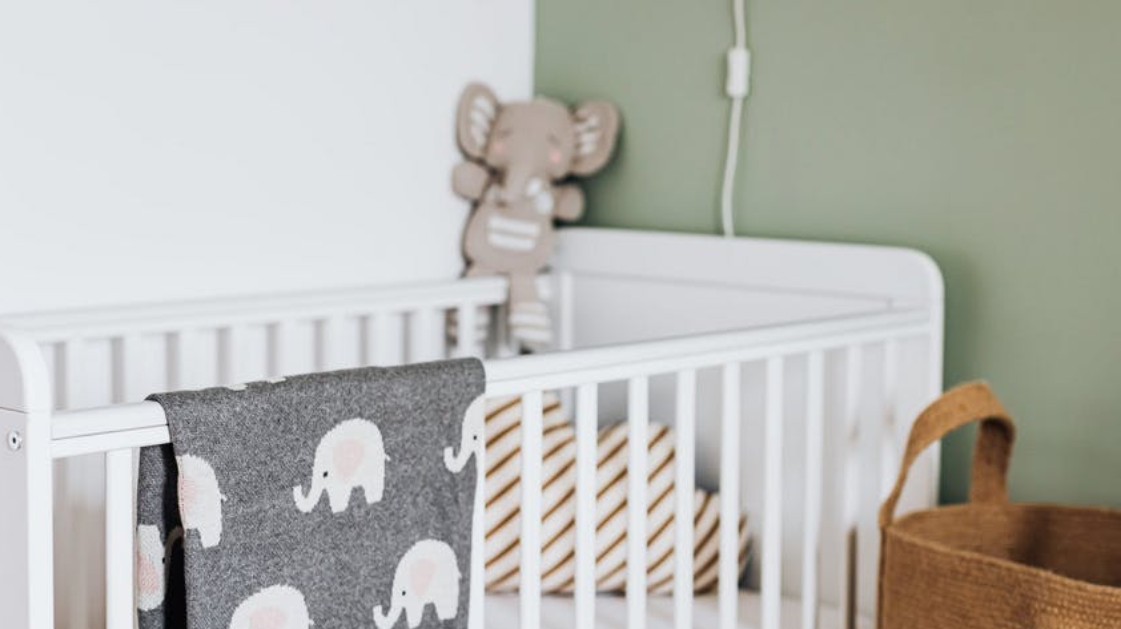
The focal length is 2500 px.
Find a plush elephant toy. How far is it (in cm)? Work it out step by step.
Position in the image: (525, 190)
Endpoints: (511, 346), (537, 99)
Size in pixels = sqrt((537 - 511)**2 + (346 - 99)**2) = 248 px
Physical size ~ 32.6 cm
Depth = focal length * physical size / size in pixels = 2500 * 32.6 / 248 = 328.6 cm
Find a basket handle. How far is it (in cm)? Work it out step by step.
Position in the image: (983, 446)
Endpoints: (879, 513), (1003, 407)
Size in pixels = sqrt((1003 - 879)**2 + (513 - 407)**2) = 163 px
Physical size ~ 18.3 cm
Depth = focal length * physical size / size in pixels = 2500 * 18.3 / 163 = 280.7 cm
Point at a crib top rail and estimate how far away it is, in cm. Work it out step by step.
Position in the image: (541, 371)
Endpoints: (52, 440), (925, 323)
Size in pixels = sqrt((925 - 52)**2 + (440 - 323)**2) = 881 px
Physical size ~ 88.3 cm
Depth = focal length * physical size / size in pixels = 2500 * 88.3 / 881 = 250.6 cm
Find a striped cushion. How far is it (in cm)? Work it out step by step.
Position in the image: (606, 507)
Endpoints: (487, 474), (747, 556)
Size in pixels = sqrt((747 - 487)**2 + (556 - 474)**2) = 273 px
Physical size ~ 32.6 cm
Depth = focal length * physical size / size in pixels = 2500 * 32.6 / 273 = 298.5 cm
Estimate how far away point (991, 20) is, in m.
2.94
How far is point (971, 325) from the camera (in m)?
3.02
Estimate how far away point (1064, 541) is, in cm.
285.3
